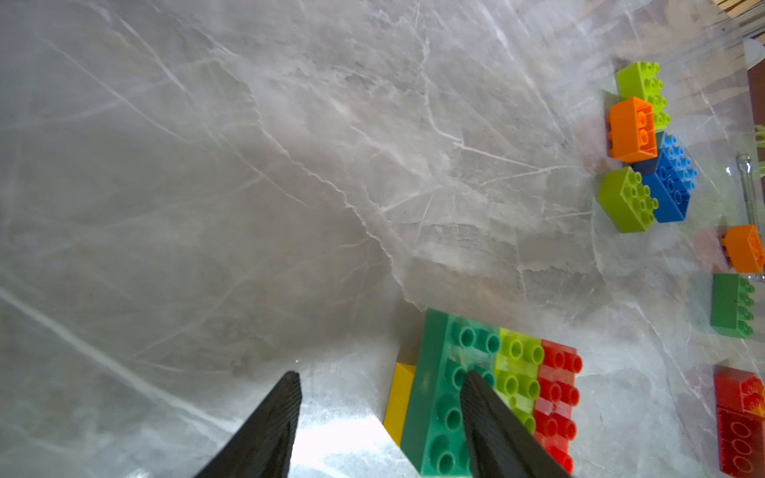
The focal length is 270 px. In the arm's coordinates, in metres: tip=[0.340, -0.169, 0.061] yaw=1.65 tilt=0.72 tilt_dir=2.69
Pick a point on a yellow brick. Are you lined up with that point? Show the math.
Yellow brick: at (405, 371)
Where the gripper would land if lowered vertically: (342, 352)
Gap right in the image ≈ 0.030 m
Gap up in the image ≈ -0.010 m
Image right, in the arm's axes = (cos(yaw), sin(yaw)) = (cos(1.65), sin(1.65)) = (-0.079, 0.997)
Image up, in the arm's axes = (-sin(yaw), cos(yaw)) = (-0.997, -0.079)
Move = gap right × image right + gap up × image up = 0.030 × (-0.079, 0.997) + (-0.010) × (-0.997, -0.079) = (0.008, 0.031) m
Goal = tip + move = (0.340, -0.169) + (0.008, 0.031) = (0.348, -0.138) m
Length of the move = √(0.008² + 0.031²) = 0.032 m
Lined up (within 0.02 m)? 0.032 ≥ 0.02, so no
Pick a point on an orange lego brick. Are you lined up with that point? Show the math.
Orange lego brick: at (630, 118)
Where the gripper would land if lowered vertically: (342, 352)
Gap right in the image ≈ 0.260 m
Gap up in the image ≈ 0.168 m
Image right, in the arm's axes = (cos(yaw), sin(yaw)) = (cos(1.65), sin(1.65)) = (-0.079, 0.997)
Image up, in the arm's axes = (-sin(yaw), cos(yaw)) = (-0.997, -0.079)
Move = gap right × image right + gap up × image up = 0.260 × (-0.079, 0.997) + 0.168 × (-0.997, -0.079) = (-0.188, 0.246) m
Goal = tip + move = (0.340, -0.169) + (-0.188, 0.246) = (0.152, 0.077) m
Length of the move = √((-0.188)² + 0.246²) = 0.310 m
Lined up (within 0.02 m)? 0.310 ≥ 0.02, so no
